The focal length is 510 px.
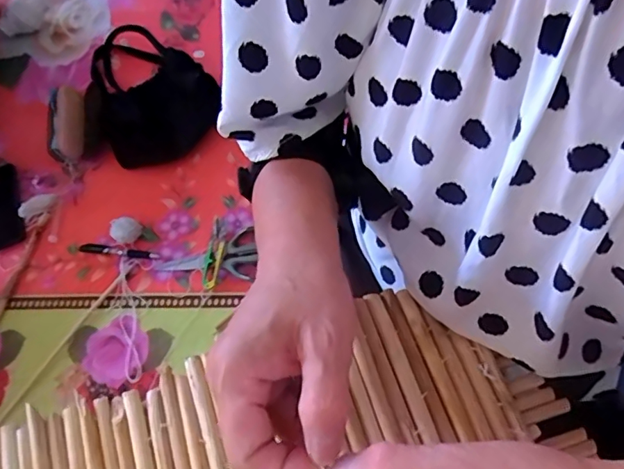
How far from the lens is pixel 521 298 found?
28.6cm

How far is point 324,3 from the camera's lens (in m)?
0.251

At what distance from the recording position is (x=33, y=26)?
103.1 centimetres

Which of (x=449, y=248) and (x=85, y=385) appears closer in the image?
(x=449, y=248)

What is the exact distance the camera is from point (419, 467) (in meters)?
0.202

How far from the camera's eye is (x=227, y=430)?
0.739 feet

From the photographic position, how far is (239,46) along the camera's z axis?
274 millimetres

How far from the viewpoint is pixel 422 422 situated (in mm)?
301

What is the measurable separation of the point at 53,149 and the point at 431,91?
0.807 meters

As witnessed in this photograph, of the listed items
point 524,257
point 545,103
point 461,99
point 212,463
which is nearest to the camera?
point 545,103

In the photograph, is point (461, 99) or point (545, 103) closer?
point (545, 103)

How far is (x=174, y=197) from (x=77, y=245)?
17.4 centimetres

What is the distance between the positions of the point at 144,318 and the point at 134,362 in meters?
0.067

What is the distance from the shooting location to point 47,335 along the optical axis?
2.567 feet

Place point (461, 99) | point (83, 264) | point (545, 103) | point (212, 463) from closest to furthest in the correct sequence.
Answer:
1. point (545, 103)
2. point (461, 99)
3. point (212, 463)
4. point (83, 264)

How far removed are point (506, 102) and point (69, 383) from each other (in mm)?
744

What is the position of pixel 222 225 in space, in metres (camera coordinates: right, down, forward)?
(-0.146, -0.014, 0.829)

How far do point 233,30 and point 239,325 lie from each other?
0.154m

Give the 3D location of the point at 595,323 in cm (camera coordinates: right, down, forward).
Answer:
(16.3, 5.1, 29.4)

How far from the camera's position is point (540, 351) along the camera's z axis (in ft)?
0.964

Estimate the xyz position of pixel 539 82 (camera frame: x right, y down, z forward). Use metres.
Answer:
(0.089, -0.059, 0.200)

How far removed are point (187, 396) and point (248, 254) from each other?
500mm
